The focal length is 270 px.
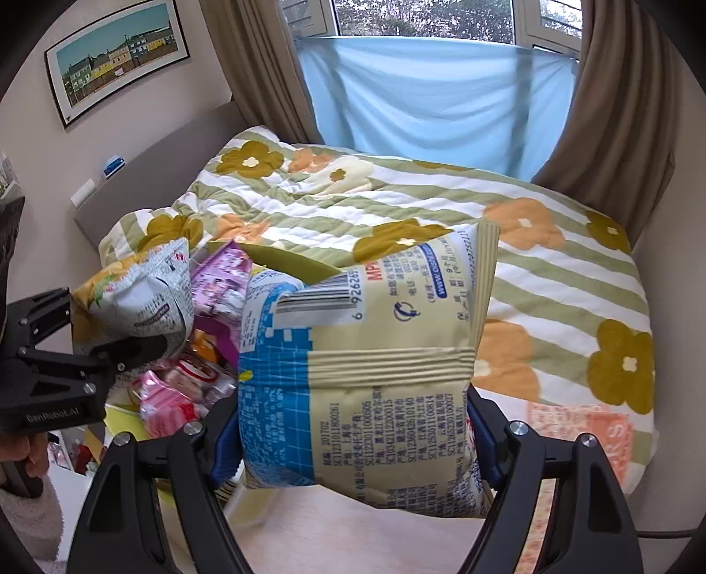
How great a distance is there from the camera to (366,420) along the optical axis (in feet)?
0.238

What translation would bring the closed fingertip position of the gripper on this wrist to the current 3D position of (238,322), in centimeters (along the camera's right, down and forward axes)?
(-12.0, -1.4, 13.5)

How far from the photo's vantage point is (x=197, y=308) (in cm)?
24.3

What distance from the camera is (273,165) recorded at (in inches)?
39.42

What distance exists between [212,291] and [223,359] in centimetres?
8.4

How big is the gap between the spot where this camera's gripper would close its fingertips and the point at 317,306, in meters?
0.058

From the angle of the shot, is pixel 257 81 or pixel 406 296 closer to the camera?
pixel 406 296

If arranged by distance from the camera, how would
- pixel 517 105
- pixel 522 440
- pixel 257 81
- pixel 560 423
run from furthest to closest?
1. pixel 257 81
2. pixel 517 105
3. pixel 560 423
4. pixel 522 440

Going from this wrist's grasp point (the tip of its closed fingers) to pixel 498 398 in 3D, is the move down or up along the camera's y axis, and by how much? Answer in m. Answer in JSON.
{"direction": "down", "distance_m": 0.086}

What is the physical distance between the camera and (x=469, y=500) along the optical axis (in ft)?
0.216

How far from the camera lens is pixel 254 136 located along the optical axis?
3.407 ft

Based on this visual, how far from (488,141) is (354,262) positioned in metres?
0.898

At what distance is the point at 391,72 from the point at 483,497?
1.349 metres

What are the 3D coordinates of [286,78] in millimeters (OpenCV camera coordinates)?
(-301, -1004, 889)

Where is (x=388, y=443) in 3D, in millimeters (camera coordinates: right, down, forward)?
(10, 41, 70)

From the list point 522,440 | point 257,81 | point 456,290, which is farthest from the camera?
point 257,81

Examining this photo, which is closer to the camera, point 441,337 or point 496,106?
point 441,337

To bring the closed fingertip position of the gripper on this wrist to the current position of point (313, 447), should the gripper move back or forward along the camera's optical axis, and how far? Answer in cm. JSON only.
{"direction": "back", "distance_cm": 5.7}

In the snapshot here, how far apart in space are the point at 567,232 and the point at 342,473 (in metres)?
0.918

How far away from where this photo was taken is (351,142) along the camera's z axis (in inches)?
49.56

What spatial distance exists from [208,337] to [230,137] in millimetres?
1276

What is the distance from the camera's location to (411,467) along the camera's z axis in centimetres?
6.9

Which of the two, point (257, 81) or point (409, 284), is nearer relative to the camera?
point (409, 284)

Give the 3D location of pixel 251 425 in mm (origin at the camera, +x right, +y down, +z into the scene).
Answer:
(-33, 41, 78)

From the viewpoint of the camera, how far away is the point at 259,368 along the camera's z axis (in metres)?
0.082

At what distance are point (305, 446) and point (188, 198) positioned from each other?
112.2 cm

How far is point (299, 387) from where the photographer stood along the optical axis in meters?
0.077
